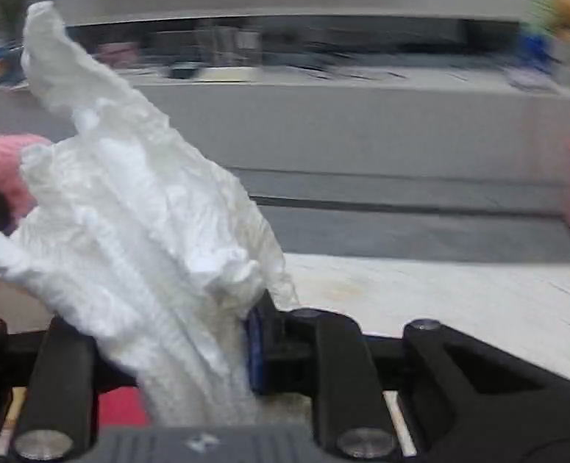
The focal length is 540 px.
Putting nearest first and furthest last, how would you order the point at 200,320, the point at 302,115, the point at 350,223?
1. the point at 200,320
2. the point at 350,223
3. the point at 302,115

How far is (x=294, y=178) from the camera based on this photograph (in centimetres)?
175.8

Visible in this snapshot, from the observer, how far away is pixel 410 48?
1.770 metres

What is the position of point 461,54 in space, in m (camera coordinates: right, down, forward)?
(0.614, -0.577, 1.747)

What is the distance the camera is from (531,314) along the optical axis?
532 millimetres

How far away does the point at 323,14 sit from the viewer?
175.0cm

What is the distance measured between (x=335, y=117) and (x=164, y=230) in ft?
5.306

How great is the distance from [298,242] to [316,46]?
2.508 ft

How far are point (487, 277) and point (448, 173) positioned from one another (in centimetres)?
115.3

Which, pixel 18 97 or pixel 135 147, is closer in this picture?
pixel 135 147

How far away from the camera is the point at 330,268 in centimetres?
62.4

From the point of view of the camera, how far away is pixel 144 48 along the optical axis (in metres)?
1.937

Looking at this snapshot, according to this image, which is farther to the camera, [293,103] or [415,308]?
[293,103]

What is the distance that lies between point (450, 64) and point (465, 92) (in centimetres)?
24.2

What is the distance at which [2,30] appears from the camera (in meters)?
1.884

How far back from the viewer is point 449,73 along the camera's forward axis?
1.678 metres

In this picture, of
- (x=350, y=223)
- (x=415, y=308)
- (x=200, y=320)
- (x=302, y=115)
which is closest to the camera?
(x=200, y=320)

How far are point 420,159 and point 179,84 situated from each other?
804 mm

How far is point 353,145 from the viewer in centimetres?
170.6

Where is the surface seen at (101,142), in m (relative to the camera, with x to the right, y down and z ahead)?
(-0.038, -0.018, 0.110)

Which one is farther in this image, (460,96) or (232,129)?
(232,129)

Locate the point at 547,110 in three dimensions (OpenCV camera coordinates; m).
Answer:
(0.812, -0.337, 1.525)

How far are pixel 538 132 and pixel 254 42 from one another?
0.976 meters
